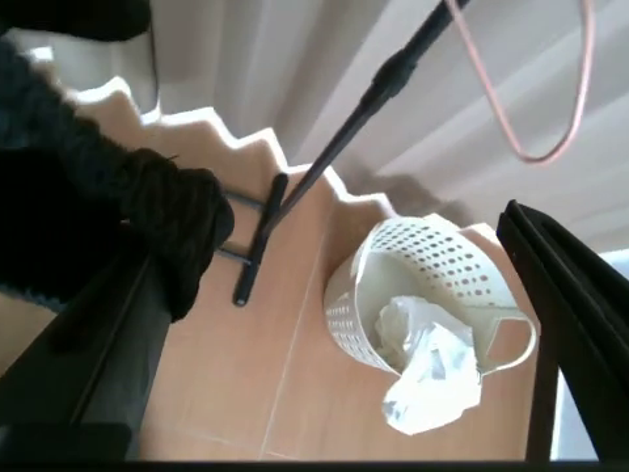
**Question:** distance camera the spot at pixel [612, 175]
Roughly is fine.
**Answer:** Maybe 93 cm.

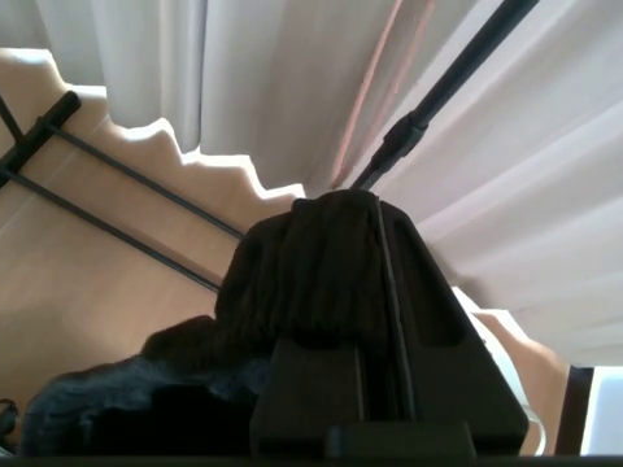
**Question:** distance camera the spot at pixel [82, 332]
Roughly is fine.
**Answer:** Maybe 105 cm.

